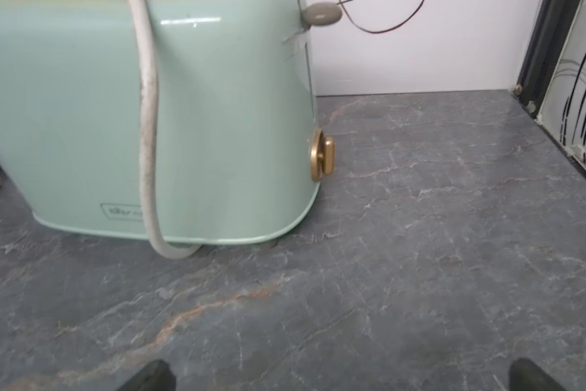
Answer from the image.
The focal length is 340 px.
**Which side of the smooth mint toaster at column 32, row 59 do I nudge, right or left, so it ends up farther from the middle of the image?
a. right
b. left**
a

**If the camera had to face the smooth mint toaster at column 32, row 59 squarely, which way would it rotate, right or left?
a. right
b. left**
b

